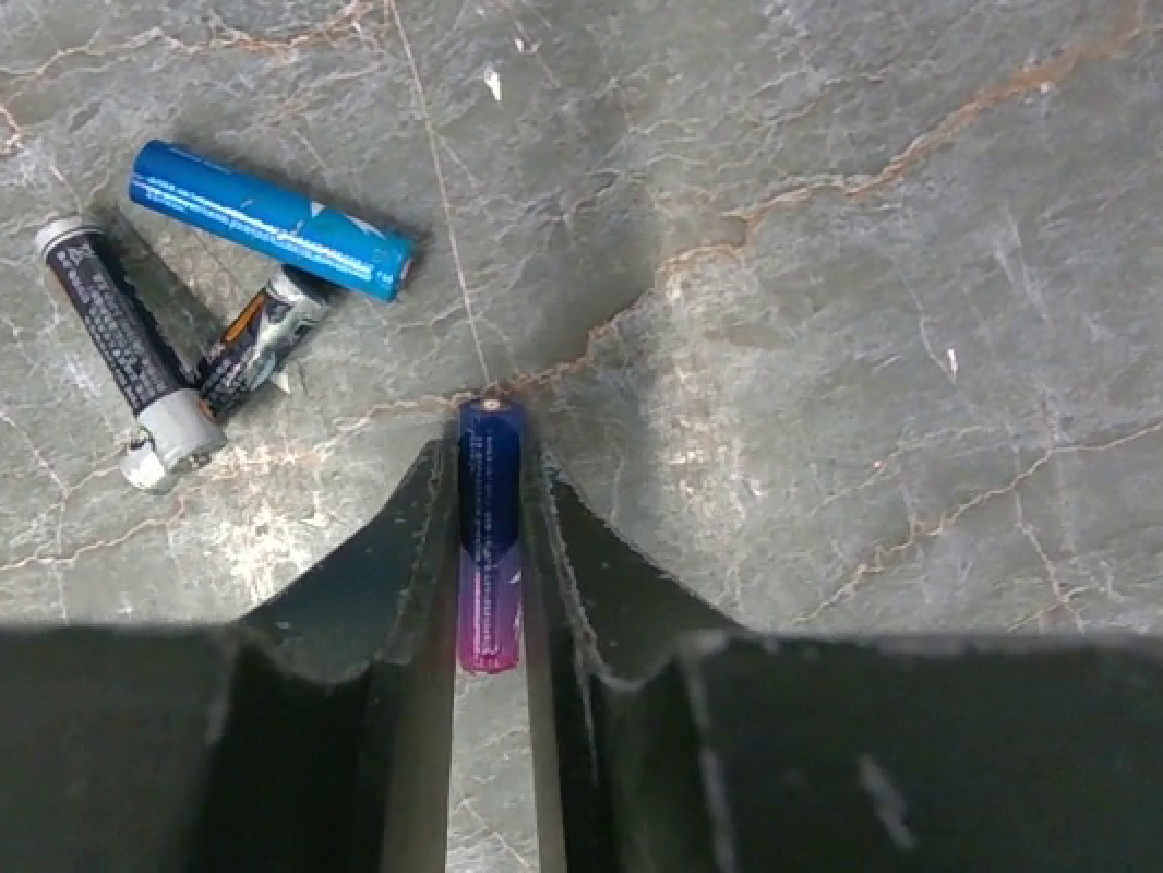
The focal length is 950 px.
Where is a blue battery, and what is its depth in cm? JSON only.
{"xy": [182, 184], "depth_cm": 13.8}
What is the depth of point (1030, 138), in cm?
14.0
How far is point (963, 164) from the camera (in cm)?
14.1
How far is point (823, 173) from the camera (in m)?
0.142
